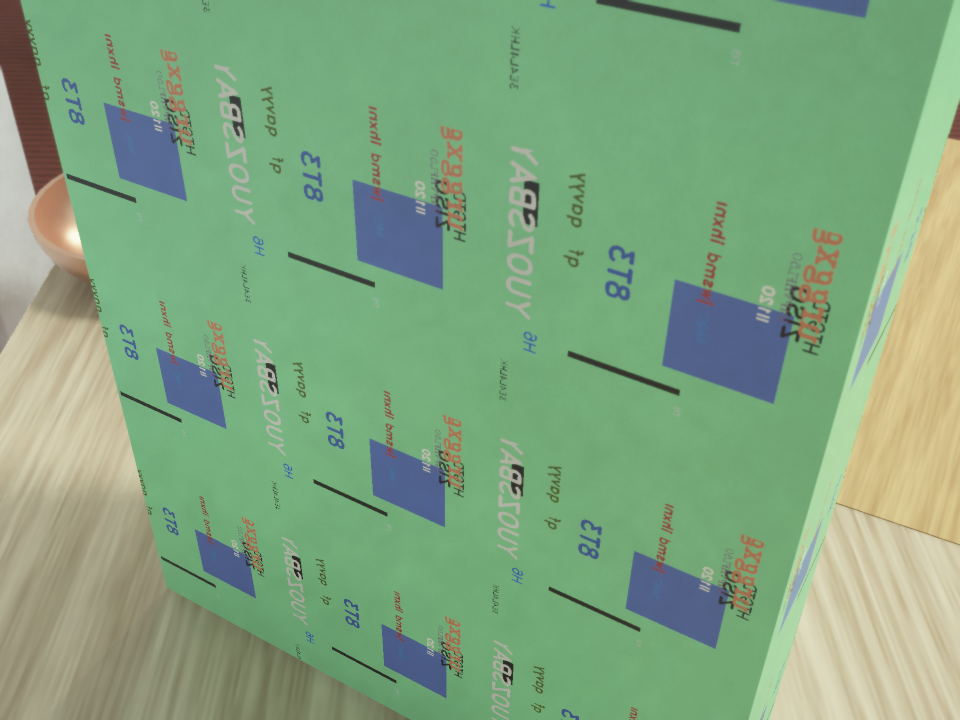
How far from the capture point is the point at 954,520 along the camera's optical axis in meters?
0.422

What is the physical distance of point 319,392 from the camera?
279 millimetres

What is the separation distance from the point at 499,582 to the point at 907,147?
0.161 m

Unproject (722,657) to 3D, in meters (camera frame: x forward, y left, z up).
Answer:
(0.252, -0.058, -0.071)

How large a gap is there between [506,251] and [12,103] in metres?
2.494

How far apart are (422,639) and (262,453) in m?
0.073

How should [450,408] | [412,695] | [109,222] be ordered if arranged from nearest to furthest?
1. [450,408]
2. [109,222]
3. [412,695]

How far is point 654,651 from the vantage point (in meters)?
0.264

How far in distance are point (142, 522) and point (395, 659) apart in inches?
5.46

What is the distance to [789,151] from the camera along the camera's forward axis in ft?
0.582

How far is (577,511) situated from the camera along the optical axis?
0.252 m

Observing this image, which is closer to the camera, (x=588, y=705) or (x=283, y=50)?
(x=283, y=50)

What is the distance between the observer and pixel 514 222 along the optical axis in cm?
21.6

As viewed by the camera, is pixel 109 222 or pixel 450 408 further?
pixel 109 222

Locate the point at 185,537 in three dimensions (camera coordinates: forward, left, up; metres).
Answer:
(0.361, 0.100, -0.060)

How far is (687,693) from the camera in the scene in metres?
0.266

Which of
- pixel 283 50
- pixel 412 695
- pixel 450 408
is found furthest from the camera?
pixel 412 695

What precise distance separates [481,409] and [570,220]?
0.060 meters

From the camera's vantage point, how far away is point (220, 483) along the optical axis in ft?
1.084

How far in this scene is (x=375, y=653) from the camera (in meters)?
0.336

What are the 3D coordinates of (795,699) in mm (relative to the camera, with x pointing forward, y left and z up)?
(356, -106, -114)

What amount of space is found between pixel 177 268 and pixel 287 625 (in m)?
0.136

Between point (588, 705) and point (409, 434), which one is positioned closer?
point (409, 434)
